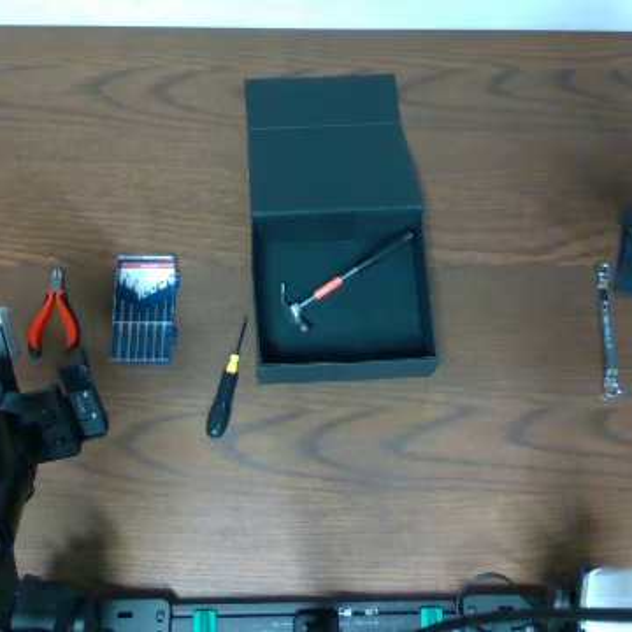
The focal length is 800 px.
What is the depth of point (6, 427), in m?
0.51
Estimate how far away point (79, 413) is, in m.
0.64
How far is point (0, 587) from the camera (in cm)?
49.0
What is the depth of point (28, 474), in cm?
57.3
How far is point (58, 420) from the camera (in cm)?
61.1
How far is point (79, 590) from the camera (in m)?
0.71
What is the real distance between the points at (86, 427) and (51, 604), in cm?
16.9
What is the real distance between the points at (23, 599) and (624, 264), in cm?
57.8
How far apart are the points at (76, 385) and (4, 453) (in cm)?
12.3
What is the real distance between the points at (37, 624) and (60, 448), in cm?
16.4
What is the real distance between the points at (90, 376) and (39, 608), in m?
0.22
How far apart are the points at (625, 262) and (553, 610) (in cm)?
31.4
